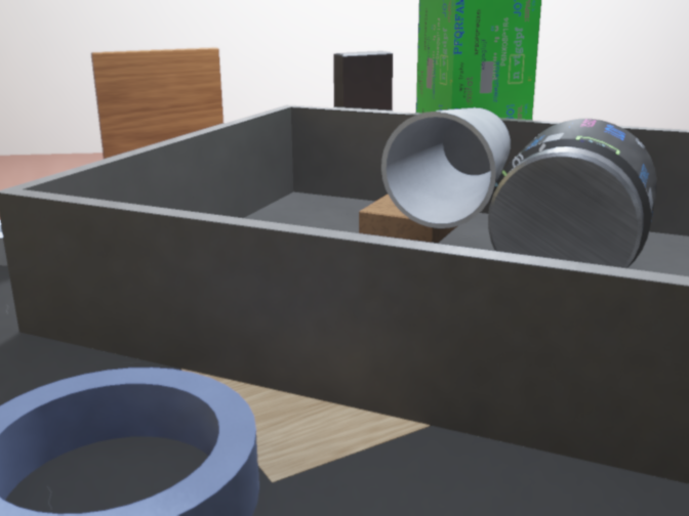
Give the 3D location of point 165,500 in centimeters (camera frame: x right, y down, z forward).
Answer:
(-5.3, 7.2, 22.3)

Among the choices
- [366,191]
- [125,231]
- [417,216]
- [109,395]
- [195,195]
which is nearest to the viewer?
[109,395]

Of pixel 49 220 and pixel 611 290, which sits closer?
pixel 611 290

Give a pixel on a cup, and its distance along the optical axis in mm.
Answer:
[445, 165], 508 mm

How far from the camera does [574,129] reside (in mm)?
425

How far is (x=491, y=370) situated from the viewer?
28.3cm

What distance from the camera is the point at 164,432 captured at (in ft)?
0.967

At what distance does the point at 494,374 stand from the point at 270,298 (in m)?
0.098

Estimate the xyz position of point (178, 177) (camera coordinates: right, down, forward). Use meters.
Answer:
(-0.107, -0.052, 0.481)

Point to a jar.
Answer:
(576, 196)

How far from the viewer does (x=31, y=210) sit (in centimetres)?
35.5

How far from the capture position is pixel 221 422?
0.262 meters

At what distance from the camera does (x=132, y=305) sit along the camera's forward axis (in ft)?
1.142

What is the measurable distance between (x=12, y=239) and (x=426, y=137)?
0.832ft

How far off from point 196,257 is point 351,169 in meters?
0.298

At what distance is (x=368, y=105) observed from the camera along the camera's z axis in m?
2.077

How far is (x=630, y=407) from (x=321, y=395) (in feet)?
0.408

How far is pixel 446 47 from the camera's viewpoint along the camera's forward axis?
566 mm
